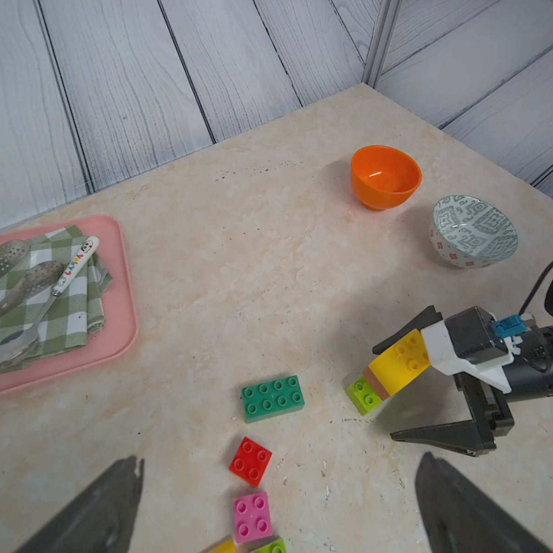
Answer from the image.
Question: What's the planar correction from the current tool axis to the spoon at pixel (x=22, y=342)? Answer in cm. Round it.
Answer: The gripper should go 26 cm left and 10 cm down.

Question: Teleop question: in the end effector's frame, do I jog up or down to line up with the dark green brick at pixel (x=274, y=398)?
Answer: Move the gripper down.

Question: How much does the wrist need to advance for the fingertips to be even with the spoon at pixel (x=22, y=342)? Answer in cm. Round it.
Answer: 21 cm more.

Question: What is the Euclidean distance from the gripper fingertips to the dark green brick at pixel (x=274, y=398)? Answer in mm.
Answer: About 238 mm.

